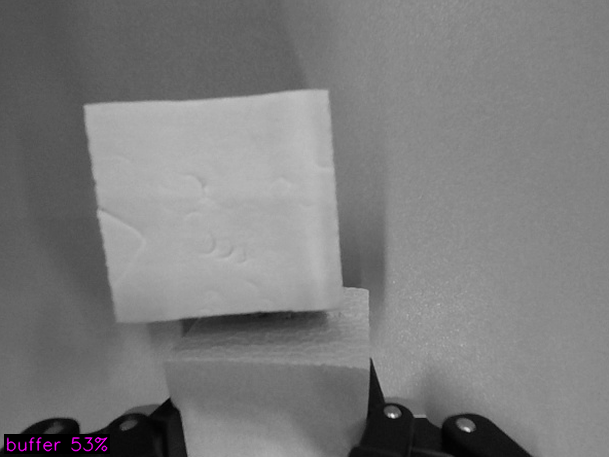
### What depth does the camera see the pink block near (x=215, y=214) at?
The photo places the pink block near (x=215, y=214) at a depth of 4.2 in.

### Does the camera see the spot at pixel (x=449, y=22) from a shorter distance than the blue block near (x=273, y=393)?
No.

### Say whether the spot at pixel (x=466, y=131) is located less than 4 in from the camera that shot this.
No.

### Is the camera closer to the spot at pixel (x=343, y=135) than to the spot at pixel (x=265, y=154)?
No.

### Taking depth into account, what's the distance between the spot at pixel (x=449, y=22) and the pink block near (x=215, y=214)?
The 3D distance between the spot at pixel (x=449, y=22) and the pink block near (x=215, y=214) comes to 4.7 in.

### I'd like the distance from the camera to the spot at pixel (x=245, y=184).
The spot at pixel (x=245, y=184) has a depth from the camera of 4.1 in.

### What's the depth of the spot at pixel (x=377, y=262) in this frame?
The estimated depth of the spot at pixel (x=377, y=262) from the camera is 6.6 in.

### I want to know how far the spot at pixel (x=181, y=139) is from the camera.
The spot at pixel (x=181, y=139) is at a depth of 4.1 in.

